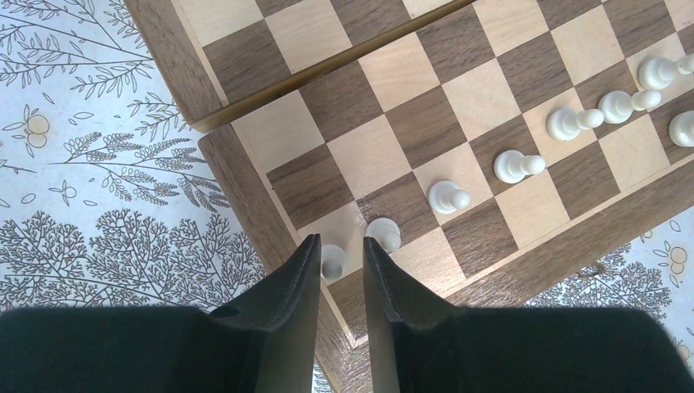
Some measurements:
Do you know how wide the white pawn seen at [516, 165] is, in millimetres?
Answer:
~14 millimetres.
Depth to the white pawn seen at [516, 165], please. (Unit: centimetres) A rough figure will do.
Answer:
~16 centimetres.
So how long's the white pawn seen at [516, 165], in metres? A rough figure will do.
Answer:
~0.02 metres.
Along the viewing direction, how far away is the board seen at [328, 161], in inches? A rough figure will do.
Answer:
~6 inches.
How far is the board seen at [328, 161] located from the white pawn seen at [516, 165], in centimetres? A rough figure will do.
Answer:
~9 centimetres.
